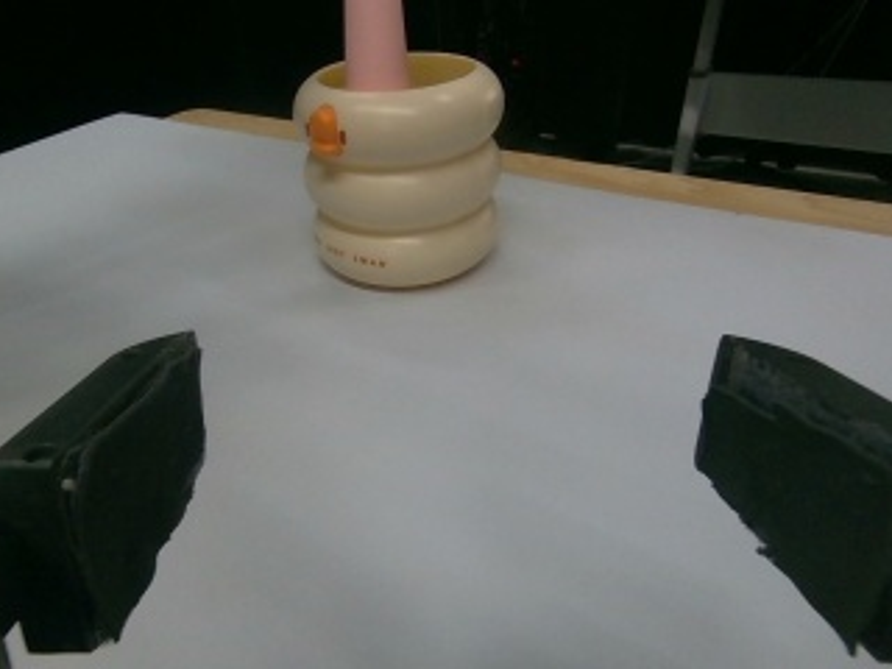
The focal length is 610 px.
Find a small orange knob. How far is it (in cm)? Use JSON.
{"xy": [327, 135], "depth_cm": 26.9}
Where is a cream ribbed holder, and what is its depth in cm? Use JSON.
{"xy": [405, 160], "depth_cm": 27.3}
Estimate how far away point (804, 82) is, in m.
1.369
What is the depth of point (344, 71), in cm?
31.7
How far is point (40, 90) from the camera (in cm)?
79.5
